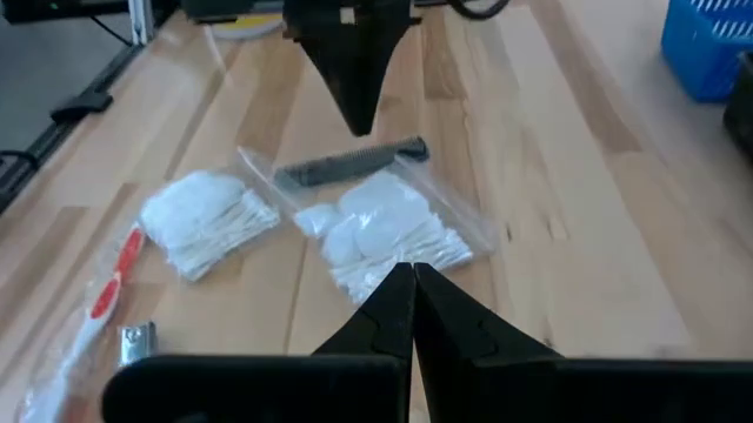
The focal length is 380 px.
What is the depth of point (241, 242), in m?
0.265
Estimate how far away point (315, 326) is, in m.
0.226
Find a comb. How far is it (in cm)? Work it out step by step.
Location: (354, 165)
Endpoints: (291, 179), (427, 148)
Apparent span = sqrt((427 - 291)^2 + (179 - 148)^2) = 139 px
True span ≈ 11.2 cm
Distance from the camera = focal length * true span / apparent span = 380 * 11.2 / 139 = 30.6 cm
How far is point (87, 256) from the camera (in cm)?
28.0
